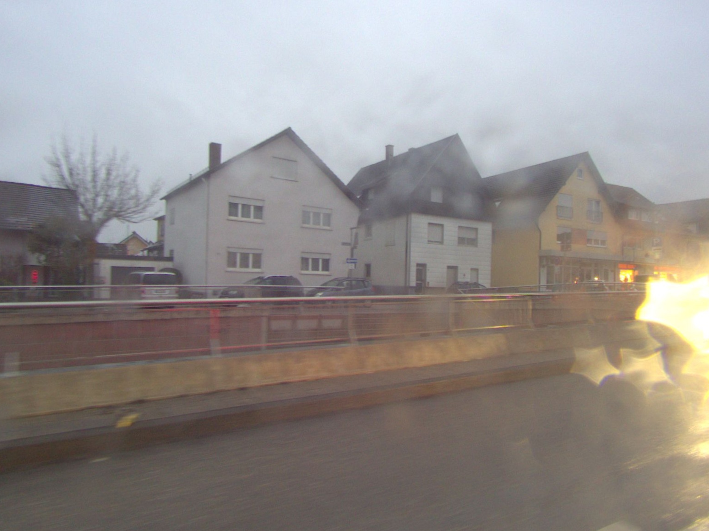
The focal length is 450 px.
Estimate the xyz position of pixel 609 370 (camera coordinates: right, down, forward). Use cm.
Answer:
(408, 162, 749)

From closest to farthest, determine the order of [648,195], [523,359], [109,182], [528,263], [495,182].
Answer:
[523,359] < [109,182] < [648,195] < [528,263] < [495,182]

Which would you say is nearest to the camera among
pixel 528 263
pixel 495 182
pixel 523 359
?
pixel 523 359

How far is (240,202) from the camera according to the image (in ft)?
84.3

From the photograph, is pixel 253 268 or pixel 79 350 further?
pixel 253 268

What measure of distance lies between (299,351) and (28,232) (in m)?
20.7

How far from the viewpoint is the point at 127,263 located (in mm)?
26021

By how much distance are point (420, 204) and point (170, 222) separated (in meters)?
18.1

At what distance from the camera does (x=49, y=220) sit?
2502cm

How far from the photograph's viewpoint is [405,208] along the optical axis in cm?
3433

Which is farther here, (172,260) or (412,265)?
(412,265)

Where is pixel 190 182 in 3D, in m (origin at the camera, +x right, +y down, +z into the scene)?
(-9.93, -4.82, 26.90)

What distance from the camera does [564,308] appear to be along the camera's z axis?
9446mm

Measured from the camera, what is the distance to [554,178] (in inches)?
1623

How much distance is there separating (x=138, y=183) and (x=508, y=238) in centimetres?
3465

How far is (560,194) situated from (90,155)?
38015mm

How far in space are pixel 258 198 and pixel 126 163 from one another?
12.8 meters

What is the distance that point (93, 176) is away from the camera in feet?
46.0

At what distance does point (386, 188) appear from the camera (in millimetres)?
37369

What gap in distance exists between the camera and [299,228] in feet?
90.9

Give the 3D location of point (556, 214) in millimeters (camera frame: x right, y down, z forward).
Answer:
(17716, -4324, 40989)

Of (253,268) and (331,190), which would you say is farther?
(331,190)

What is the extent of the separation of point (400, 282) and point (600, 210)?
22607mm
